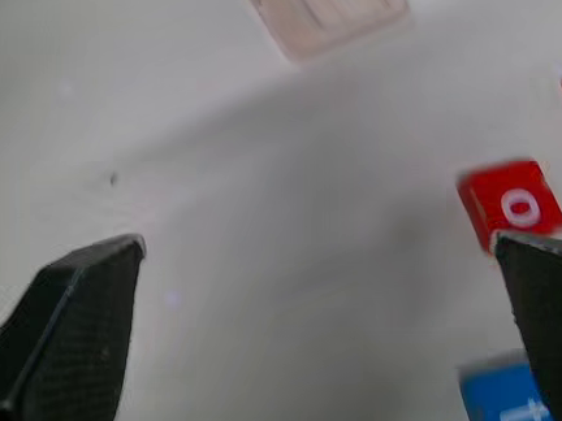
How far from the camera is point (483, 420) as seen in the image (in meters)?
0.166

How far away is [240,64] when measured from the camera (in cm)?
22.7

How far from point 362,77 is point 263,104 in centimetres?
4.6

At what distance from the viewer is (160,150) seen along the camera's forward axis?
20.7cm

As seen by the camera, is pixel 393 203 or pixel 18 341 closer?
pixel 18 341

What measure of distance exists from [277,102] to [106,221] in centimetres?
8.7

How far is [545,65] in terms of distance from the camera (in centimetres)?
23.2

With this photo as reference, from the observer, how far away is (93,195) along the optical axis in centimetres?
20.0

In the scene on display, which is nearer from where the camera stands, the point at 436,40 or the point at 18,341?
the point at 18,341

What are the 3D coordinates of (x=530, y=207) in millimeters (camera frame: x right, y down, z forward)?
(93, -1, 191)

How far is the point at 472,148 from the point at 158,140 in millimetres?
130

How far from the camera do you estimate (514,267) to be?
9.9cm

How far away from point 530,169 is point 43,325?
185 millimetres

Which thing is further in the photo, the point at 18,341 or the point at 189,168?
the point at 189,168

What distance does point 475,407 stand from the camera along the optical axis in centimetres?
16.9

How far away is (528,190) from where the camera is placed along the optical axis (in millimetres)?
194

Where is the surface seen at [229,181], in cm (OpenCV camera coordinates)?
(-2.0, -1.2, 20.5)

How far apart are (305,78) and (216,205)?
71 millimetres

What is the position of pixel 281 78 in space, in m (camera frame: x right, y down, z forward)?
(0.000, -0.058, 0.225)

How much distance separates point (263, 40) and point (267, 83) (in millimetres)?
23

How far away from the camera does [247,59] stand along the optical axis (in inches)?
8.98
